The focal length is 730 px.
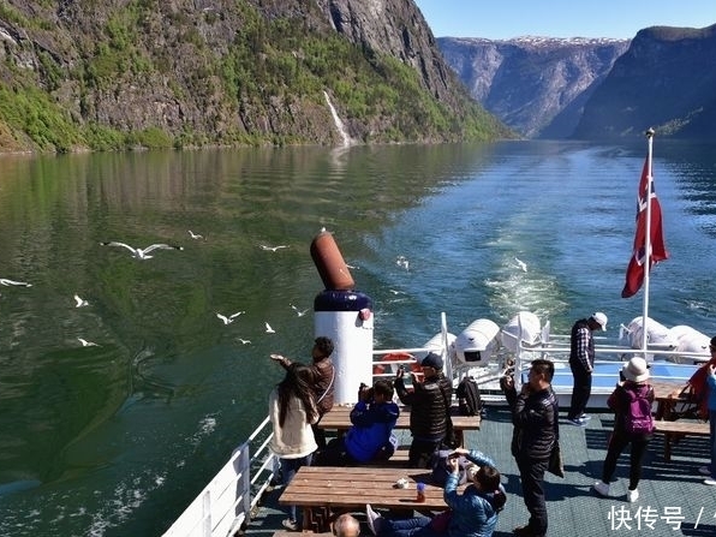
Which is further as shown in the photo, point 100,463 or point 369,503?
point 100,463

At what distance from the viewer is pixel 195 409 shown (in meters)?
19.9

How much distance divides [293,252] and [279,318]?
14598mm

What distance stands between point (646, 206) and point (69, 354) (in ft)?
61.5

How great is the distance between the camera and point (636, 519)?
9.26m

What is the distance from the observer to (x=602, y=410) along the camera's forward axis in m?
12.8

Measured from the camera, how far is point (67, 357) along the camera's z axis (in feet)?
78.7

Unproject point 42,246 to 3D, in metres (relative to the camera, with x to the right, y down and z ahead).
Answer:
(-18.86, -1.29, 43.98)

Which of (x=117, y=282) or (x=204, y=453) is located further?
(x=117, y=282)

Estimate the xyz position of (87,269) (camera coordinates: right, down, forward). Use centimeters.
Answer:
(-1391, 6, 3771)

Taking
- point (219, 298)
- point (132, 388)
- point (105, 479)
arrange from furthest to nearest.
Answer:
point (219, 298), point (132, 388), point (105, 479)

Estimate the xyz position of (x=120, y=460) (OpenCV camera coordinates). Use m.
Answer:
(-5.43, 4.40, 16.80)

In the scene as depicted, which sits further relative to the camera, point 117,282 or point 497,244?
point 497,244

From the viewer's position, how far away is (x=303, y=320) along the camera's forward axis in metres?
29.5

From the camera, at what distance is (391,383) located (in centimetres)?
930

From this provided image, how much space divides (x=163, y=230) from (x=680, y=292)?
34.0 m

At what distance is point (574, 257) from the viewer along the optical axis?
43521 millimetres

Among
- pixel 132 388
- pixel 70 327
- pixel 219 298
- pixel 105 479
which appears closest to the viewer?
pixel 105 479

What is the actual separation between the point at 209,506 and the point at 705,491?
663 centimetres

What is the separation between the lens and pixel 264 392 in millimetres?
21350

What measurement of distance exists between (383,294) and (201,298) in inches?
331

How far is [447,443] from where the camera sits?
9429 mm

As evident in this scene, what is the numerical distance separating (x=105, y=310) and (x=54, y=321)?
2288 millimetres
